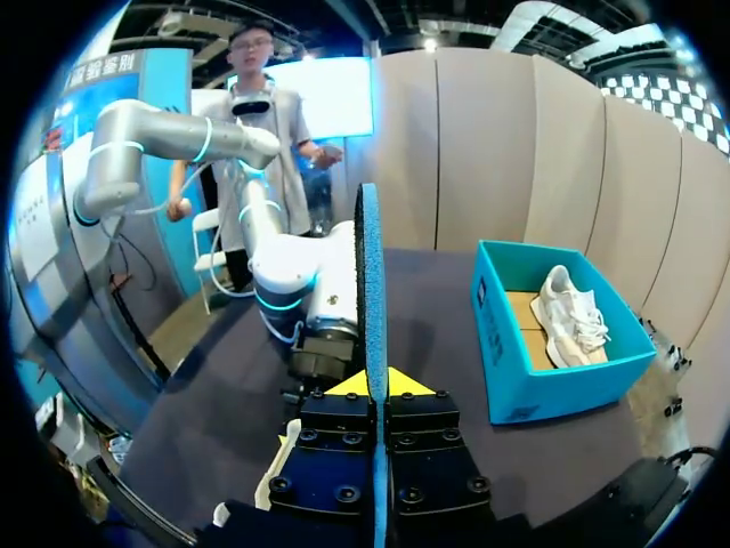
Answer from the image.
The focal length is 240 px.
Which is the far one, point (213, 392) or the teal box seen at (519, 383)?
Point (213, 392)

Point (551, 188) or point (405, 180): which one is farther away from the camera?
Point (405, 180)

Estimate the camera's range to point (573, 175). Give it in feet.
3.9 feet

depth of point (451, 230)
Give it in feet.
5.8 feet

